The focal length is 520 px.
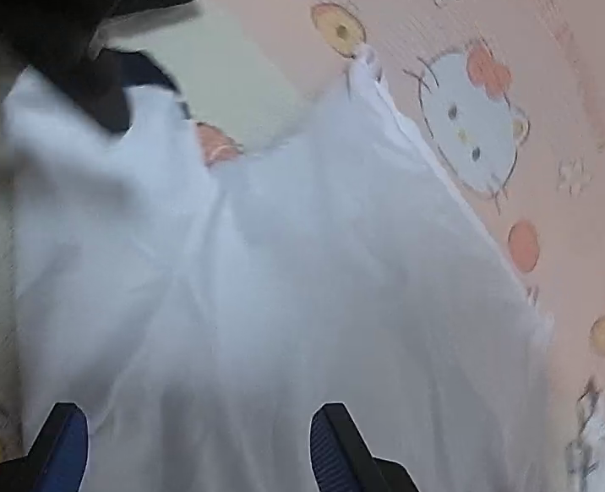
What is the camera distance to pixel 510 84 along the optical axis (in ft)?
1.861

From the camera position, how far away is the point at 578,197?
24.70 inches

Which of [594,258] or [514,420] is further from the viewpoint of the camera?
[594,258]

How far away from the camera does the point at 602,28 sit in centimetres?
51.8

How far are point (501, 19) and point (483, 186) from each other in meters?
0.199

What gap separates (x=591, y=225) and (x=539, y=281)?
11.4cm

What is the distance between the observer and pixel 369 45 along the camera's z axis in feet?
1.763

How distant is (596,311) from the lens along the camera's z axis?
0.672 metres

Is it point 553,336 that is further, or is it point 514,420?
point 553,336

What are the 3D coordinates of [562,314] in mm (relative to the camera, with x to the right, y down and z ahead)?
(365, 88, 656)

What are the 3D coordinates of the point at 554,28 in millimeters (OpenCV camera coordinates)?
(307, -254, 527)

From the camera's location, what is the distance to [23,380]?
149 mm

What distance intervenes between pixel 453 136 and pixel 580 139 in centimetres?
18.4

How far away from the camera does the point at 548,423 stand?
50.8 cm

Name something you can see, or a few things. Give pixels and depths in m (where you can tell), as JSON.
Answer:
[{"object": "small grey-patterned cloth", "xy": [596, 451], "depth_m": 0.580}, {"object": "navy collar", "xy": [149, 71]}]

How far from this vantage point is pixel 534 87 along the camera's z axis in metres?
0.567

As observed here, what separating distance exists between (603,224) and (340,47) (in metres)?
0.436
